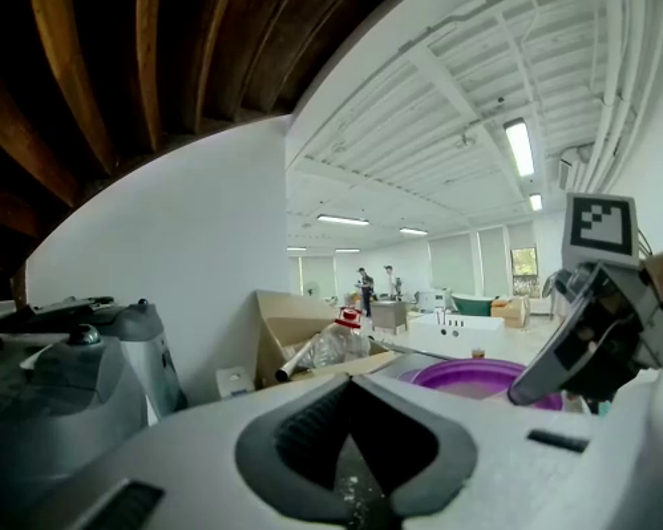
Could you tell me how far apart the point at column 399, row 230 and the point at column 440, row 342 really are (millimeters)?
2983 mm.
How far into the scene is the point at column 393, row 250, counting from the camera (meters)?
5.390 m.
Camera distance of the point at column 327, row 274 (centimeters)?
536.9 cm.
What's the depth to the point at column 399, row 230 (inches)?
190.6 in.
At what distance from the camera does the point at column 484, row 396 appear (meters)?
0.184 m.
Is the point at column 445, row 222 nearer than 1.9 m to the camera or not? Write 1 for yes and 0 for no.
0
